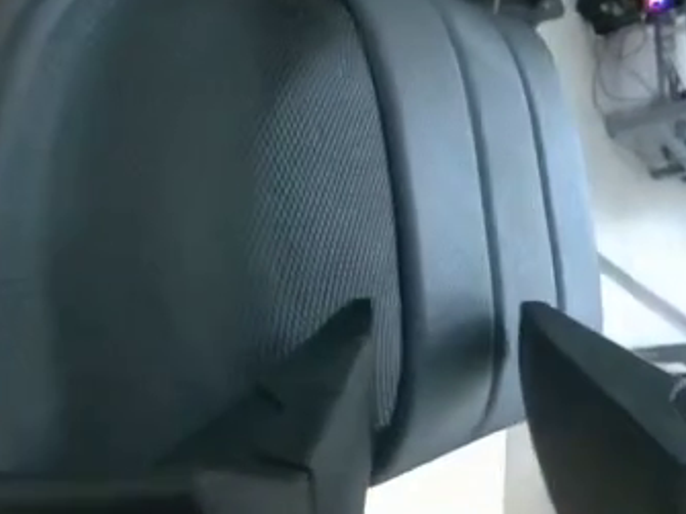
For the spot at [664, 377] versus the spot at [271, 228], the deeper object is the spot at [271, 228].
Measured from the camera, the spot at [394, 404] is 104 mm away.
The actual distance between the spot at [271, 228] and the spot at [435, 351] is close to 32 mm.
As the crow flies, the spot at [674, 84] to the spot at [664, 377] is 3716 mm.
